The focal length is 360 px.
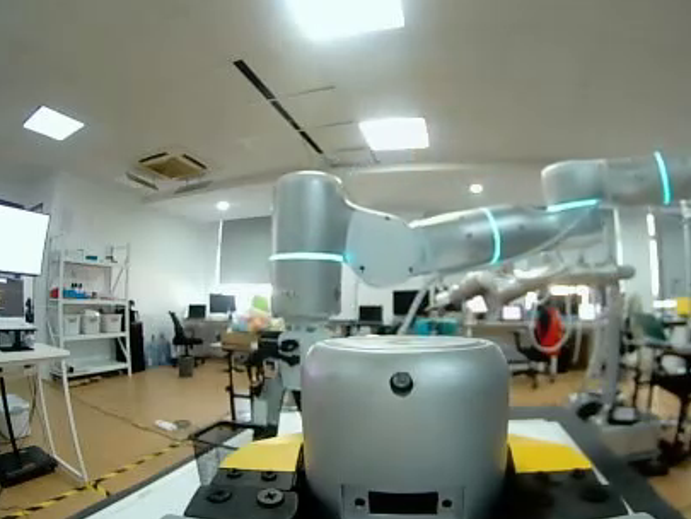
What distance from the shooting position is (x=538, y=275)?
4.799ft

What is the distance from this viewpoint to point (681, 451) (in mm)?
1239

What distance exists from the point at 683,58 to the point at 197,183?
548.6 cm

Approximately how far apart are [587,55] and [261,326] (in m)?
2.889

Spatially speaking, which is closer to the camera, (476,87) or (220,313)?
(476,87)

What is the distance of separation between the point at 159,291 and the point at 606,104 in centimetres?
615.8

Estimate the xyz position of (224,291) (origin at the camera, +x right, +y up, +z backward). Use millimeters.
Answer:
(-2018, -490, -5745)

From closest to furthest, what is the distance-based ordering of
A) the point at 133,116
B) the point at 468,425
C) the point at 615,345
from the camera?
the point at 468,425
the point at 615,345
the point at 133,116

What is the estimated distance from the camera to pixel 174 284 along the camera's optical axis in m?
5.490

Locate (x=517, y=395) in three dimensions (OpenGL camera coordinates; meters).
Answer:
(1.748, -1.412, -3.245)

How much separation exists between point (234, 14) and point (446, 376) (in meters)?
2.353

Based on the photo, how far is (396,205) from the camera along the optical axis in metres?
5.421

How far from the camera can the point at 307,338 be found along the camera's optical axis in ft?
1.482

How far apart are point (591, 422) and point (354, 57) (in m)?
2.792

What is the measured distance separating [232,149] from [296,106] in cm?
114.4

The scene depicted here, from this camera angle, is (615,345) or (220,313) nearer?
(615,345)

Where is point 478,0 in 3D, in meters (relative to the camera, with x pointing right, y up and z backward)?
(0.658, 1.483, -1.555)

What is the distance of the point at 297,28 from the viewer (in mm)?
1918

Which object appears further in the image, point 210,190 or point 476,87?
point 210,190

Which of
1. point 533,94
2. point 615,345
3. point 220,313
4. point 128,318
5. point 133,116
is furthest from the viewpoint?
point 220,313

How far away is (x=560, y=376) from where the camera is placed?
3.823m

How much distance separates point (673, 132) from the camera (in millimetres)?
2258

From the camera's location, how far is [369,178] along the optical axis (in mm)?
4342
